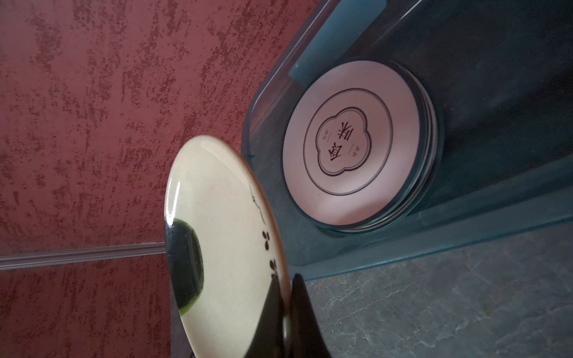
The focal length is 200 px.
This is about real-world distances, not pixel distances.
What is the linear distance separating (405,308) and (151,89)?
1.503ft

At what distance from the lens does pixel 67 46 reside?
0.264 meters

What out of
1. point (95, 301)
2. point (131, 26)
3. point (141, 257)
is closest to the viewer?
point (131, 26)

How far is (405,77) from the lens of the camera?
0.185m

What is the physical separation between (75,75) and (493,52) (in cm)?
50.2

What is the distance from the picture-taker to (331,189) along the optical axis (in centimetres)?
24.6

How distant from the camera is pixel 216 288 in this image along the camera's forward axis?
0.149 metres

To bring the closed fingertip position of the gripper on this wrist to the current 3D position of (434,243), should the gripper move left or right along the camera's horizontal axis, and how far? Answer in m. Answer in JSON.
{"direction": "right", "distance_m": 0.096}

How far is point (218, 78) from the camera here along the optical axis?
14.31 inches

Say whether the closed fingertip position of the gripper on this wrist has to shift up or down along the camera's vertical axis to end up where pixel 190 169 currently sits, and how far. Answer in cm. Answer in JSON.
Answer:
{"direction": "up", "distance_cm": 5.4}

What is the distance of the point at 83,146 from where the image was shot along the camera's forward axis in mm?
388

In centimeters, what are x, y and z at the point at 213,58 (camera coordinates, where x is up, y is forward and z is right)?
(18.0, 33.3, -11.5)

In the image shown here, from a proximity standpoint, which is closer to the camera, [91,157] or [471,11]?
[471,11]

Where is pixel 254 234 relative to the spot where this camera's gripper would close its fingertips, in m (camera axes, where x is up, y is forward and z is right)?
(0.018, 0.021, -0.015)

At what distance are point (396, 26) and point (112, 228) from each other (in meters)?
0.886

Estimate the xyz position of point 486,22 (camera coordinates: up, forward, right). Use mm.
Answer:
(129, 182, 185)

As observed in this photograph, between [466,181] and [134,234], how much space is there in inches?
37.01

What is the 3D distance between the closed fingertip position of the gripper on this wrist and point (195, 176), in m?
0.093

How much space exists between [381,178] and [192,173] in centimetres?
17.2

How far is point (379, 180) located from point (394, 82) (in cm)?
8.9

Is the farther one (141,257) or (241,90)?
(141,257)

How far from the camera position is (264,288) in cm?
11.5

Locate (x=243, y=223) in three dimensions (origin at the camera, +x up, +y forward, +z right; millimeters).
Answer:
(-28, 121, -23)

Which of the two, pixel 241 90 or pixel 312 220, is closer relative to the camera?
pixel 312 220

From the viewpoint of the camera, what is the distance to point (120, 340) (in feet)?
2.217

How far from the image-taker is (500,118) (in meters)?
0.168

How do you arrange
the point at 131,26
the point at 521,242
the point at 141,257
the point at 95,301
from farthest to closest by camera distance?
1. the point at 141,257
2. the point at 95,301
3. the point at 131,26
4. the point at 521,242
